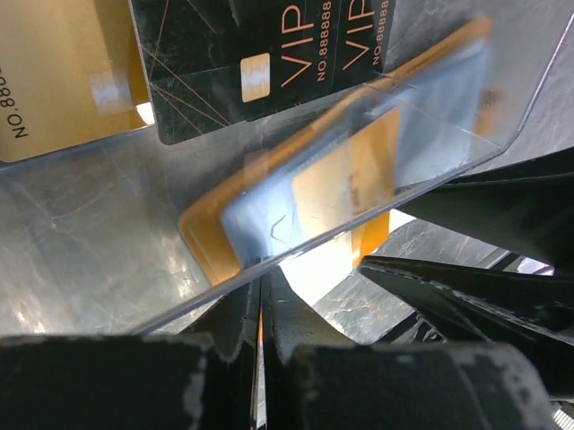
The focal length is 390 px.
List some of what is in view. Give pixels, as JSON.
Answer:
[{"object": "clear plastic sheet", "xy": [104, 215]}]

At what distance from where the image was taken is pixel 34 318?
11.6cm

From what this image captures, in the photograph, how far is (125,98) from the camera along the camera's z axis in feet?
0.303

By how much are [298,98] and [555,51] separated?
218mm

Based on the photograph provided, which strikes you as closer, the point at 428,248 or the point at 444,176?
the point at 444,176

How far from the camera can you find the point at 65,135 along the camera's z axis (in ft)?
0.291

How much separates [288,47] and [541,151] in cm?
32.4

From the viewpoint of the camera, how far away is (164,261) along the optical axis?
0.137 metres

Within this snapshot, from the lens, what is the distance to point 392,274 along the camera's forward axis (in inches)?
6.35

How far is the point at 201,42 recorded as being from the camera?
85mm

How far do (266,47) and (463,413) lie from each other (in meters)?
0.088

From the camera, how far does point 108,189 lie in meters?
0.109

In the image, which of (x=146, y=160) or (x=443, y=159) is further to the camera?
(x=443, y=159)

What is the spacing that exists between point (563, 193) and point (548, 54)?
0.469ft

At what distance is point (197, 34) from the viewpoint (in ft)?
0.276

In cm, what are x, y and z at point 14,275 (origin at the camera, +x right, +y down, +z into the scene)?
(-7.7, 1.7, 10.5)

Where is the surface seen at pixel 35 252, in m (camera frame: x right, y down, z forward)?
(-0.071, 0.010, 0.105)
